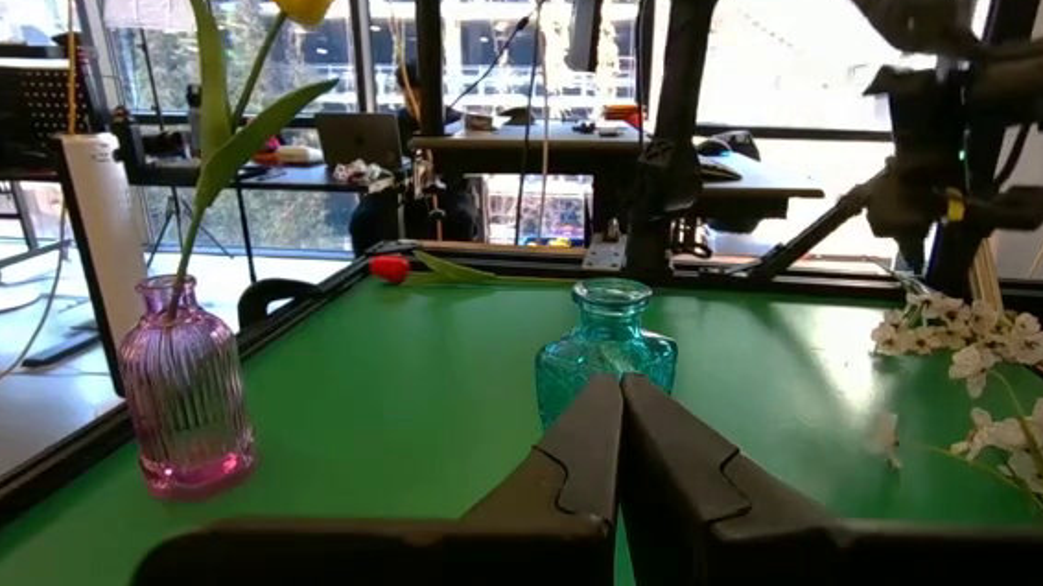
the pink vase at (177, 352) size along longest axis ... 13.3 cm
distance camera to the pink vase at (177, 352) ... 34.1 cm
